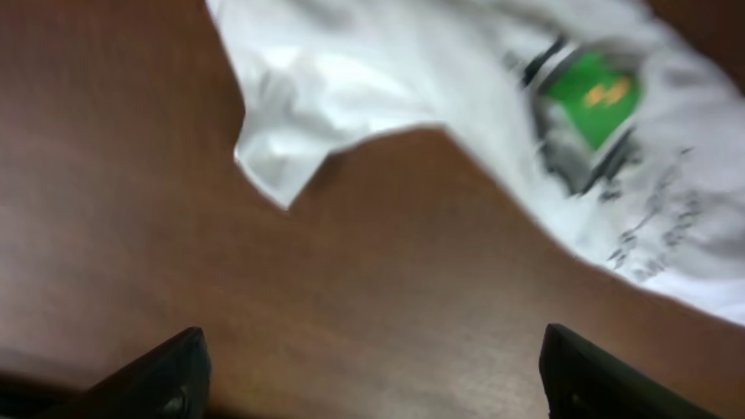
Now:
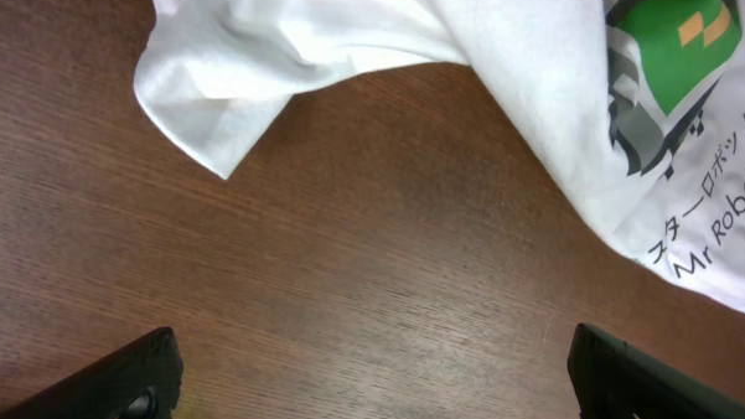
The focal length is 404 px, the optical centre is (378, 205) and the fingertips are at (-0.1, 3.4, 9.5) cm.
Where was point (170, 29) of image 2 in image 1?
[257, 118]
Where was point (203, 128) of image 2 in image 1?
[275, 175]
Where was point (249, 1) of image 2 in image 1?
[302, 98]
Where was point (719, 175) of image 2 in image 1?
[666, 196]
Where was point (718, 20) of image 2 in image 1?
[615, 88]
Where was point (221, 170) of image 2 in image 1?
[285, 201]
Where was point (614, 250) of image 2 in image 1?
[581, 257]
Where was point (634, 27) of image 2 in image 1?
[556, 94]
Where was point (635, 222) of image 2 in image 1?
[595, 236]
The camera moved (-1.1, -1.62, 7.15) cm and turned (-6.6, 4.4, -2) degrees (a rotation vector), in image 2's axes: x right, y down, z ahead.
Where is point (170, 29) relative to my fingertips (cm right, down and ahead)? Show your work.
Same point in image 1: (257, 118)
Lens distortion: small
Corrected for the turn = (257, 118) rotated by (6.6, -4.4, 2) degrees = (222, 60)
Disparity in x = 222 - 170 = 52 px
Pixels from centre = 222 - 378 = -156 px
Depth = (focal length * move right - pixels from centre * move ahead) / disparity = (404 * (-1.1) - (-156) * 7.15) / 52 = (-444.4 - (-1115.4)) / 52 = 671 / 52 = 12.9 cm
Right of the camera ≈ -6.7 cm
Down from the camera ≈ -5.8 cm
Offset = (right, down, depth) - fingertips = (-6.7, -5.8, 12.9) - (-0.1, 3.4, 9.5) = (-6.6, -9.2, 3.4) cm
Between the fingers? no
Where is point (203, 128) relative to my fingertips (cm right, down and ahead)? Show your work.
Same point in image 1: (275, 175)
Lens distortion: small
Corrected for the turn = (275, 175) rotated by (6.6, -4.4, 2) degrees = (241, 122)
Disparity in x = 241 - 203 = 38 px
Pixels from centre = 241 - 378 = -137 px
Depth = (focal length * move right - pixels from centre * move ahead) / disparity = (404 * (-1.1) - (-137) * 7.15) / 38 = (-444.4 - (-979.55)) / 38 = 535.15 / 38 = 14.1 cm
Right of the camera = (x - centre x) * depth / focal length = (203 - 378) * 14.1 / 404 = -6.1 cm
Down from the camera = (y - centre y) * depth / focal length = (128 - 205) * 14.1 / 404 = -2.7 cm
Offset = (right, down, depth) - fingertips = (-6.1, -2.7, 14.1) - (-0.1, 3.4, 9.5) = (-6.0, -6.1, 4.6) cm
Between the fingers? no
